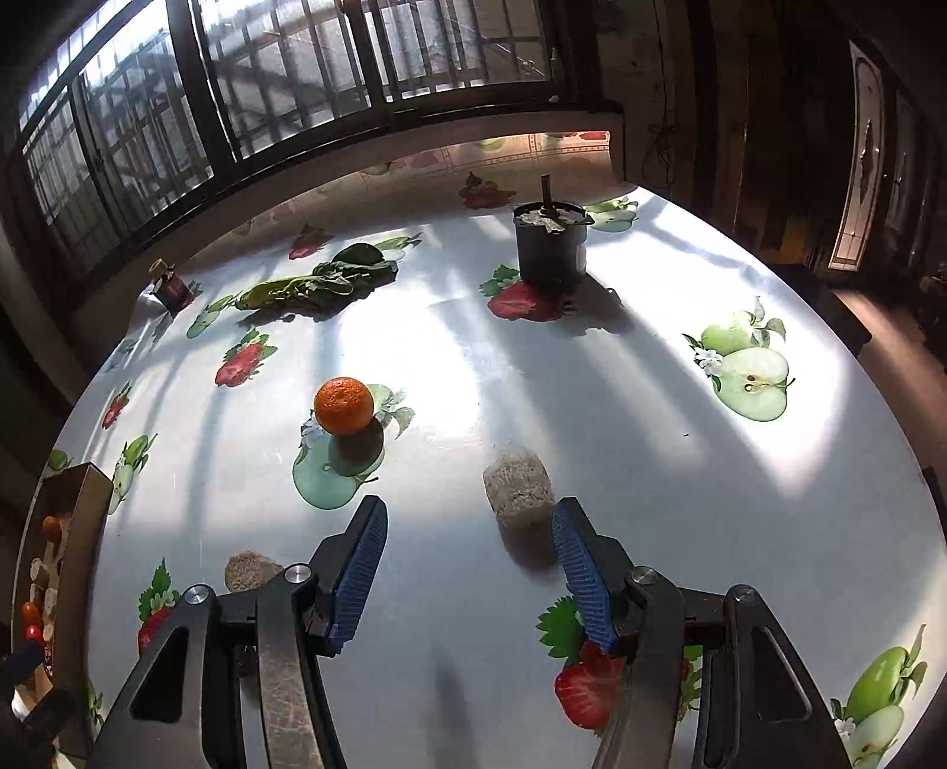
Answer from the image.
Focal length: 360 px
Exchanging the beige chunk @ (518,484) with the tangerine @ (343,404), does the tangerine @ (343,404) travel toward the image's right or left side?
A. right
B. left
A.
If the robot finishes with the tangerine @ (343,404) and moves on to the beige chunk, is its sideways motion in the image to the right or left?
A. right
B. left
A.
